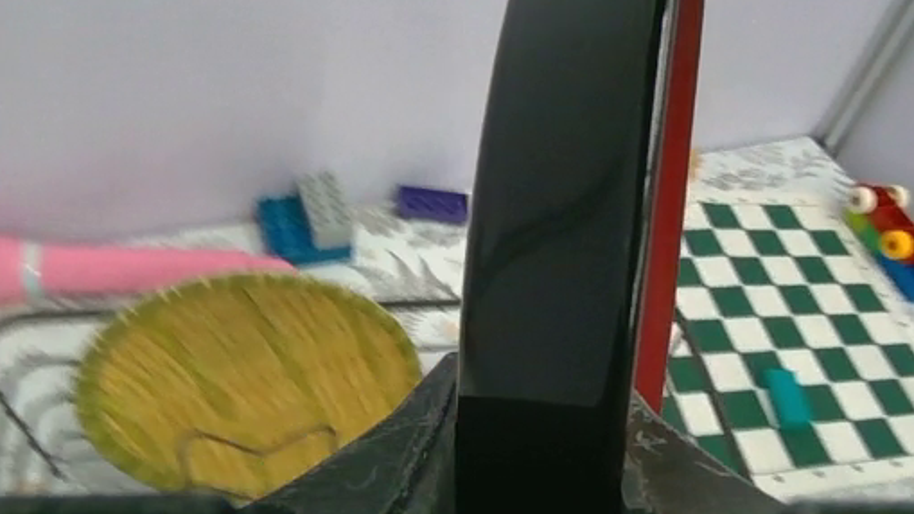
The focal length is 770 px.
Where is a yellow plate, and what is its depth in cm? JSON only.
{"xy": [248, 367], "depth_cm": 41.9}
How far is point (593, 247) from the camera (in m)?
0.096
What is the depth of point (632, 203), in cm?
9.5
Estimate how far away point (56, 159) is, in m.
0.517
